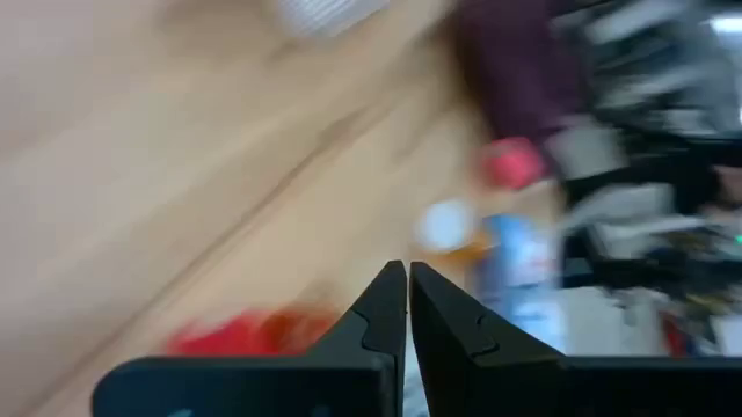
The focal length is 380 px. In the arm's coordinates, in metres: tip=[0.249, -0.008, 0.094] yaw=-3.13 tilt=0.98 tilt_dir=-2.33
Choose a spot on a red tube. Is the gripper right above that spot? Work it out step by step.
Red tube: at (251, 334)
Spot straight below the gripper: (237, 296)
Gap right in the image ≈ 0.009 m
Gap up in the image ≈ -0.017 m
Image right, in the arm's axes = (cos(yaw), sin(yaw)) = (cos(-3.13), sin(-3.13)) = (-1.000, -0.012)
Image up, in the arm's axes = (-sin(yaw), cos(yaw)) = (0.012, -1.000)
Move = gap right · image right + gap up · image up = 0.009 · (-1.000, -0.012) + (-0.017) · (0.012, -1.000) = (-0.009, 0.017) m
New position = tip + move = (0.249, -0.008) + (-0.009, 0.017) = (0.240, 0.009) m
Length of the move = √((-0.009)² + 0.017²) = 0.019 m
Lined up (within 0.02 m)? 0.019 < 0.02, so yes
